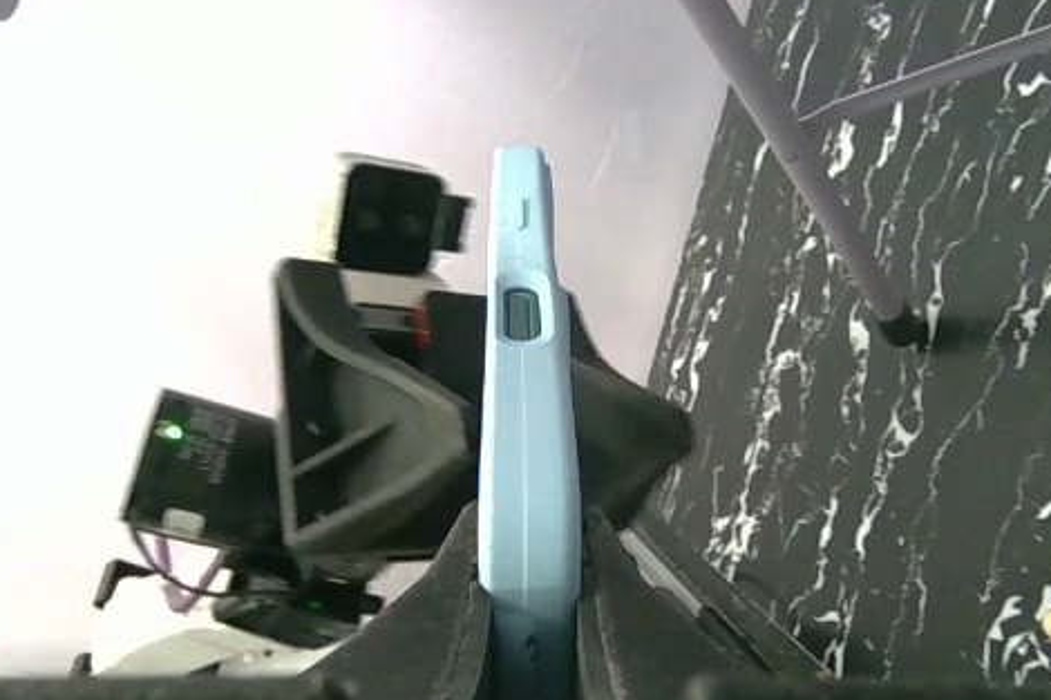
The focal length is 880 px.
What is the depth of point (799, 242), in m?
0.592
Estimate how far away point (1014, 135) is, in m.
0.409
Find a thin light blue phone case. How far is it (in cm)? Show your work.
Location: (531, 497)
Opposite edges: (479, 505), (580, 505)
Size in pixels = 580 - 479 = 101 px
Real size ≈ 1.2 cm
Distance from the camera = focal length × real size / size in pixels = 880 × 1.2 / 101 = 10.5 cm
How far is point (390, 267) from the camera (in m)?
0.343
